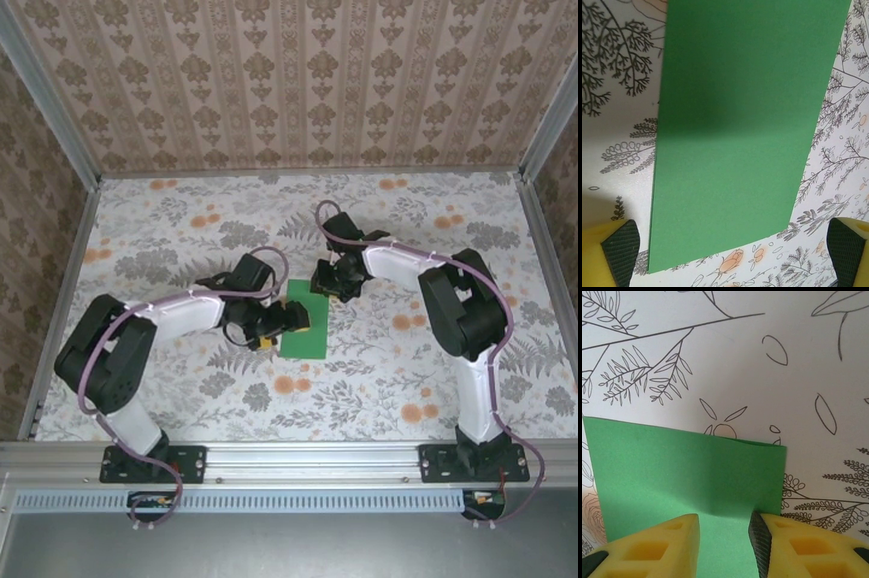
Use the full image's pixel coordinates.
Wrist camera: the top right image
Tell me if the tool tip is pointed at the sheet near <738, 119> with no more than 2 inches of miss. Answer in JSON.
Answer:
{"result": true}
